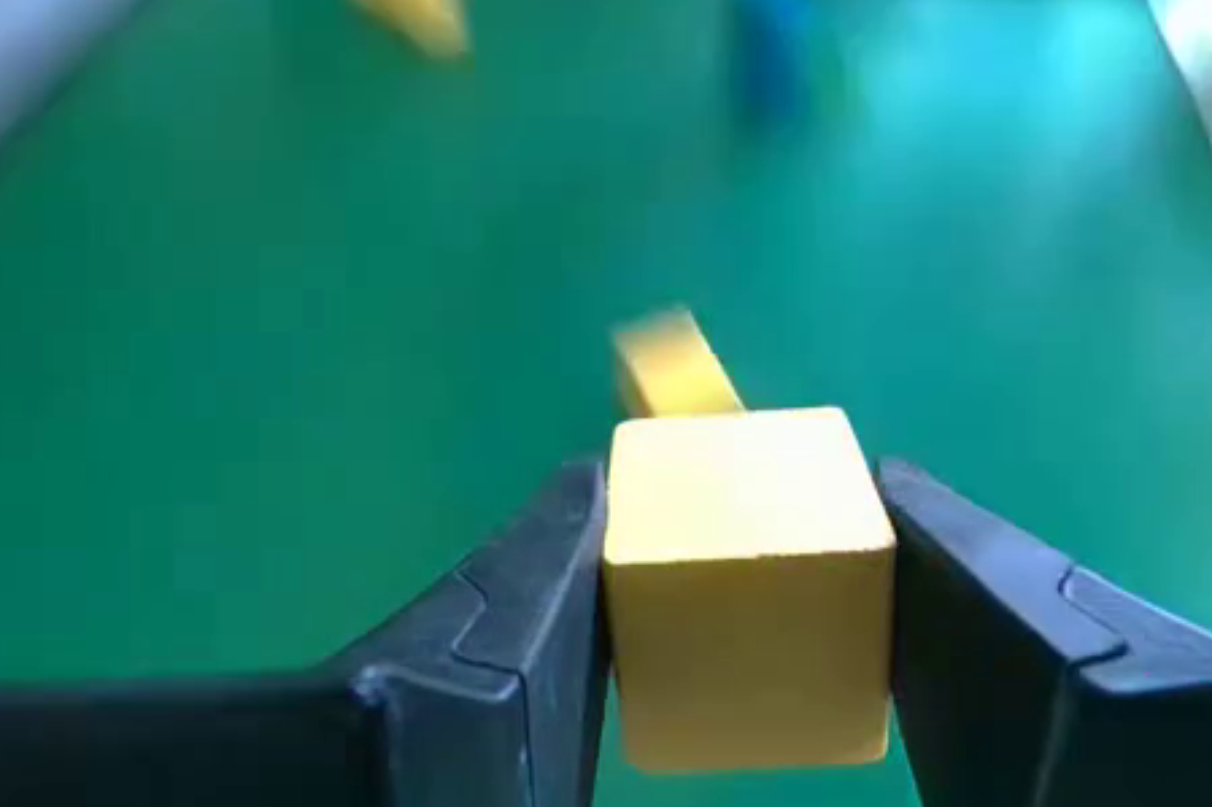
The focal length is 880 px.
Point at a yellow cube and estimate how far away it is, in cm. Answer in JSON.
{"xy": [749, 573], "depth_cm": 8.5}
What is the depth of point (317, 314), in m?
0.340
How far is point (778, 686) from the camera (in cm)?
9.1
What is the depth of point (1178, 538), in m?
0.299
